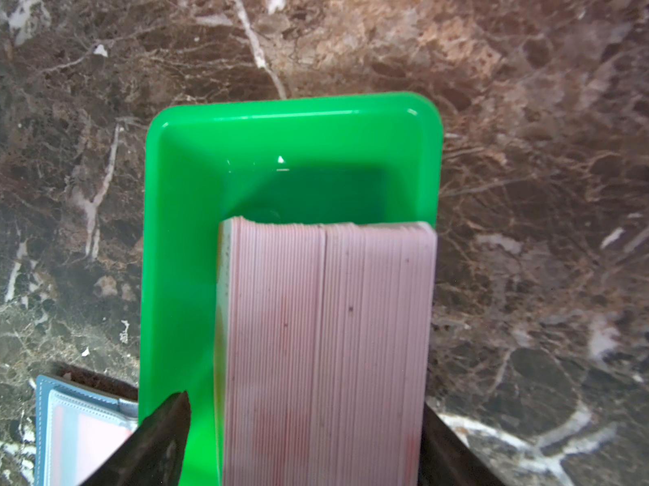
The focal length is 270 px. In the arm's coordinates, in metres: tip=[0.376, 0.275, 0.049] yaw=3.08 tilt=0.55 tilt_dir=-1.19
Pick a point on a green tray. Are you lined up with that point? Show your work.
Green tray: pixel (321, 159)
Going straight down, the gripper lands at: (291, 405)
Offset right in the picture ≈ 0.008 m
Offset up in the picture ≈ 0.087 m
Picture right, in the arm's axes = (cos(yaw), sin(yaw)) = (cos(3.08), sin(3.08)) = (-0.998, 0.062)
Picture up, in the arm's axes = (-sin(yaw), cos(yaw)) = (-0.062, -0.998)
Move = offset right * picture right + offset up * picture up = 0.008 * (-0.998, 0.062) + 0.087 * (-0.062, -0.998) = (-0.013, -0.086) m
New position = tip + move = (0.376, 0.275) + (-0.013, -0.086) = (0.363, 0.189) m
Length of the move = sqrt((-0.013)^2 + (-0.086)^2) = 0.087 m
Lined up (within 0.02 m)? 0.087 >= 0.02, so no
